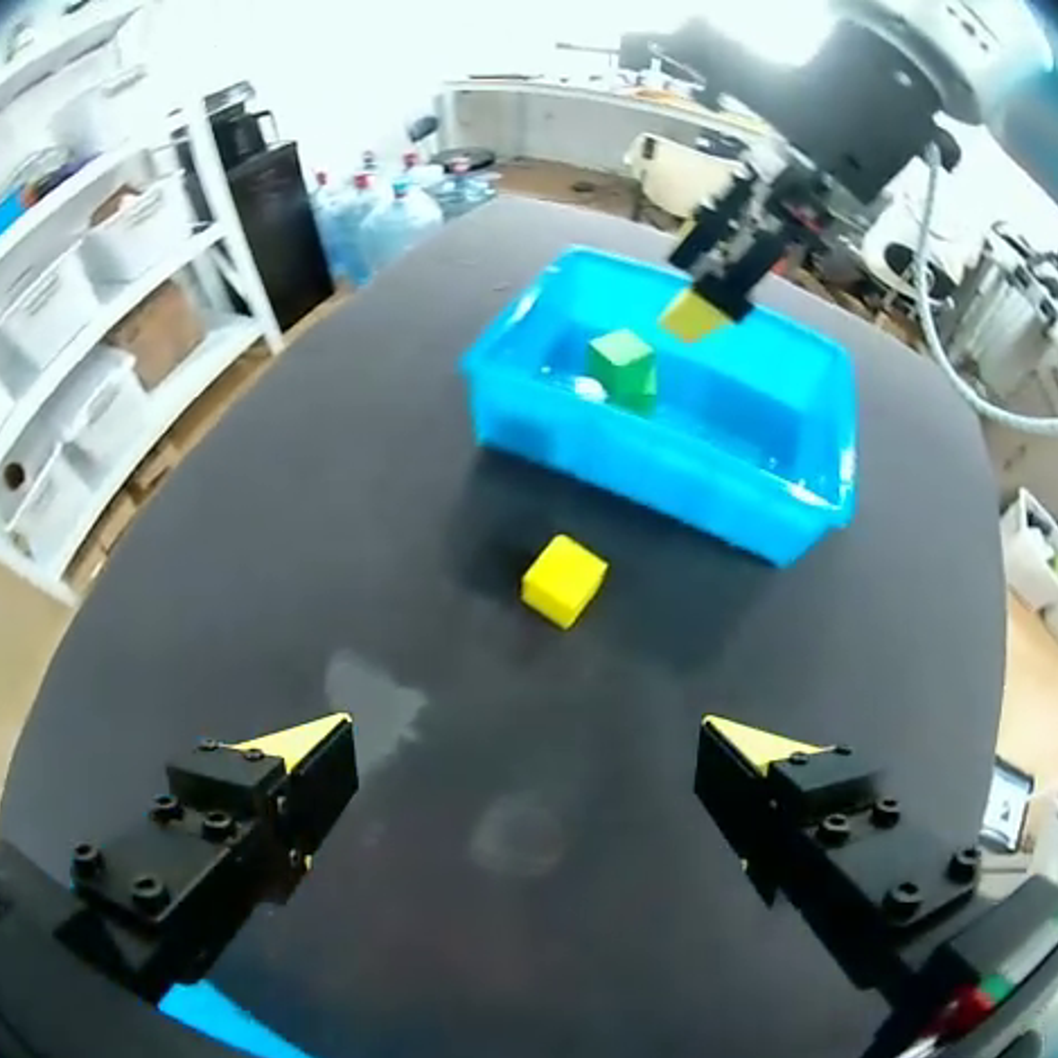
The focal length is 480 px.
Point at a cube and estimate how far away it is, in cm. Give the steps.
Position in the image: (565, 578)
Endpoints: (532, 560), (591, 602)
Span in the image = sqrt((591 - 532)^2 + (602 - 560)^2) = 72 px
Physical span ≈ 3.6 cm
Distance = focal length * physical span / span in the image = 480 * 3.6 / 72 = 24.0 cm
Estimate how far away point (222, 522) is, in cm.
28.1
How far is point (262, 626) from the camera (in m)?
0.250
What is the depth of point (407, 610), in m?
0.257
